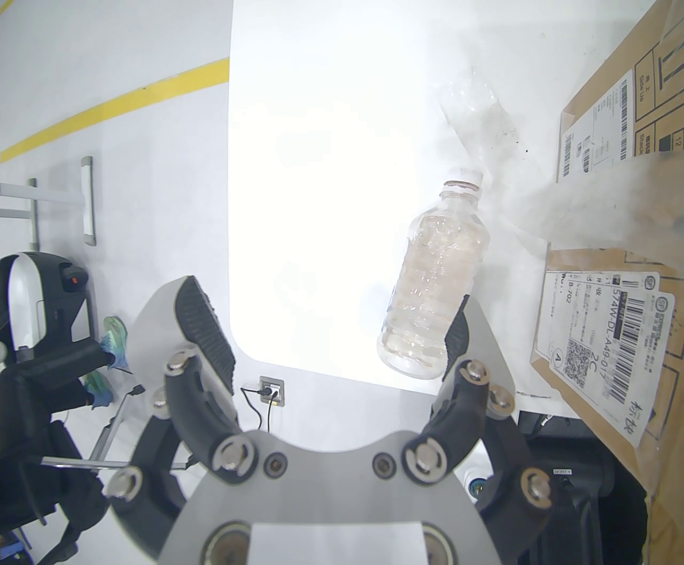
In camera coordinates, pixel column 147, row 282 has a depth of 1219 mm.
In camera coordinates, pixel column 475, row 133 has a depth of 235 mm.
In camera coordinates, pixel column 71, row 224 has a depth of 1388 mm.
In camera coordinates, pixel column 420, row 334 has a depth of 213 mm.
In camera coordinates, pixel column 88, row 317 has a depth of 1380 mm.
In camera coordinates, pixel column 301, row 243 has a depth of 304 mm.
